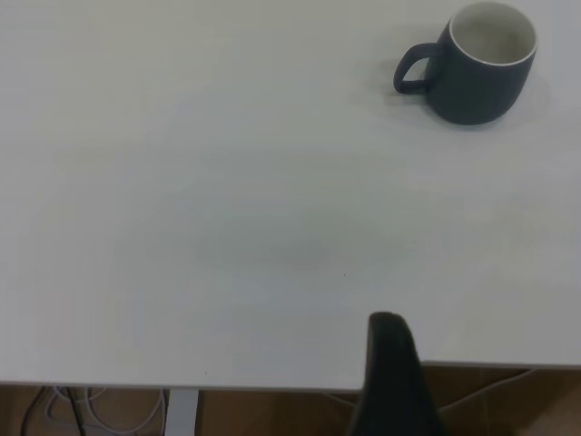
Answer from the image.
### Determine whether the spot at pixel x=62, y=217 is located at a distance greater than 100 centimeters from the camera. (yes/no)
no

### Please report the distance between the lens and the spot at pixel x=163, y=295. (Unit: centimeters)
Approximately 48.1 centimeters.

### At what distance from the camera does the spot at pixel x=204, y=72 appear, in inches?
Roughly 23.0 inches.

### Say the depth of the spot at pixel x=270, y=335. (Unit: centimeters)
About 46.8 centimeters from the camera.

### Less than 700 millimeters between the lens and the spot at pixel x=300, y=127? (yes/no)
yes

